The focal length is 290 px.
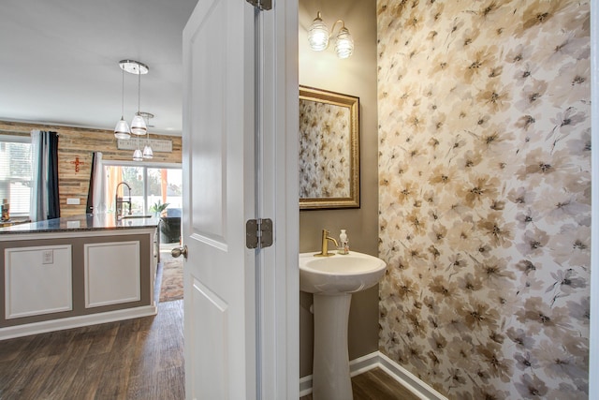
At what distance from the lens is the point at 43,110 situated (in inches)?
173

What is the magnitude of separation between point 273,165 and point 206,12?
77cm

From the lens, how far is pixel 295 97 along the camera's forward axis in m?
0.91

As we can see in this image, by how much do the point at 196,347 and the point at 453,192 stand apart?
57.1 inches

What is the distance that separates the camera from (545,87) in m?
1.12

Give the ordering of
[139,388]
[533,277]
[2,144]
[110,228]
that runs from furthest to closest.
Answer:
[2,144] → [110,228] → [139,388] → [533,277]

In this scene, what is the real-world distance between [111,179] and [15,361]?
4538 mm

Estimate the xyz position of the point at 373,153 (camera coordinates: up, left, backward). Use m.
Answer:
(0.32, -0.50, -1.94)

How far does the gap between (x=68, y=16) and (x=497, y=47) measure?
2.83 m

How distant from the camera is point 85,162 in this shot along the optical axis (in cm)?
542

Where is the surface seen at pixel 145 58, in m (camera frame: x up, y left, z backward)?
(1.39, 1.51, -2.82)

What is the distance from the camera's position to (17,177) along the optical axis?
200 inches

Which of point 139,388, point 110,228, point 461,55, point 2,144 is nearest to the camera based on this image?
point 461,55

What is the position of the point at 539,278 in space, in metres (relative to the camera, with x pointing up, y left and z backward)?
(-0.31, -0.96, -1.15)

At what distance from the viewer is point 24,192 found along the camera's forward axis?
5141 millimetres

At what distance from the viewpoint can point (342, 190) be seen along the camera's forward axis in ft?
5.94

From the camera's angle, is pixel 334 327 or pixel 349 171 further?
pixel 349 171

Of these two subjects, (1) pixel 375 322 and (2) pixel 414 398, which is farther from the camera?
(1) pixel 375 322

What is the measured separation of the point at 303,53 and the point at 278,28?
88cm

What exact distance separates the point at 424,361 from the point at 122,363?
79.4 inches

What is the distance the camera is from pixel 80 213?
5.46m

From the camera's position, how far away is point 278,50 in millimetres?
868
